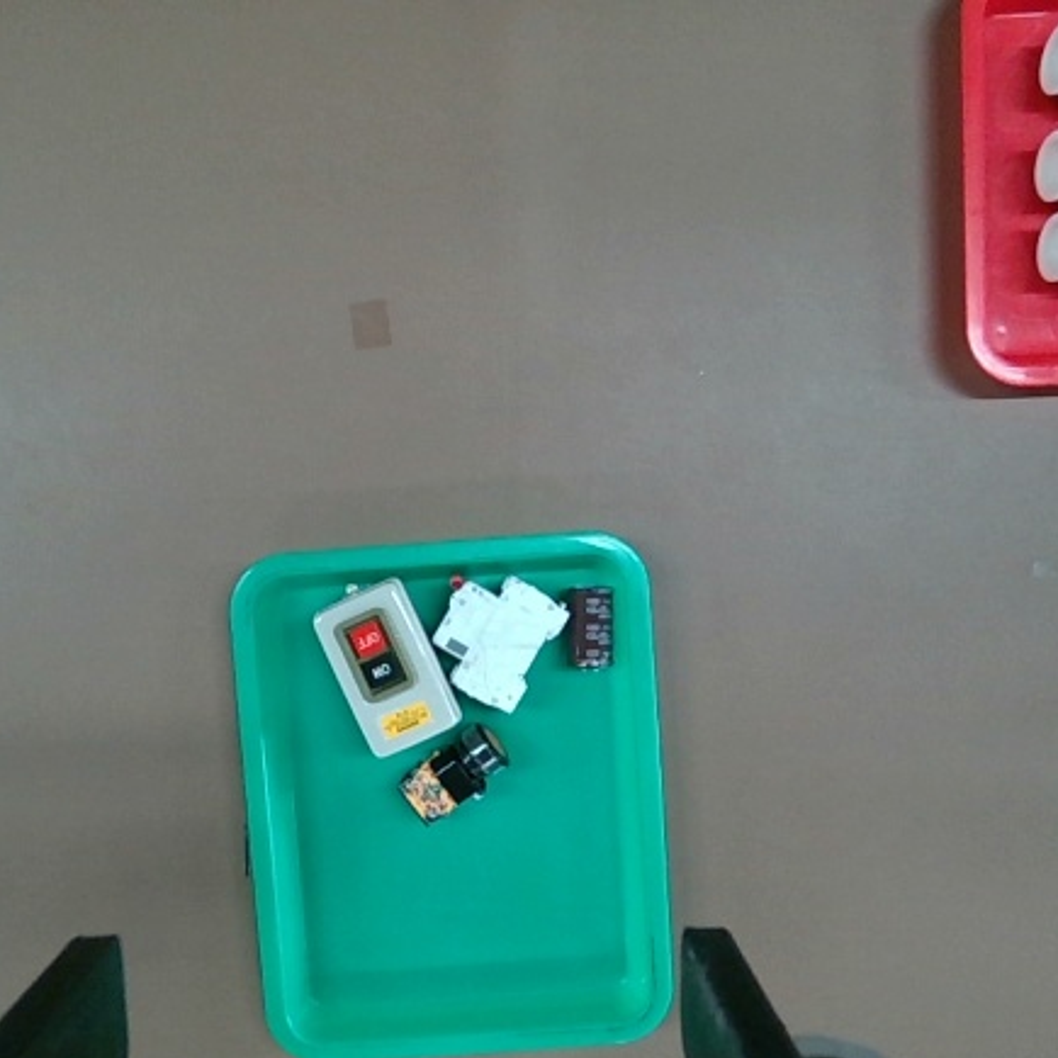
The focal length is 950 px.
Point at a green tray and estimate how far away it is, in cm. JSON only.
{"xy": [460, 971], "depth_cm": 63.2}
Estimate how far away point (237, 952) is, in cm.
63.4
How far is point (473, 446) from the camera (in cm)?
61.0
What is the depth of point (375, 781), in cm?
62.3
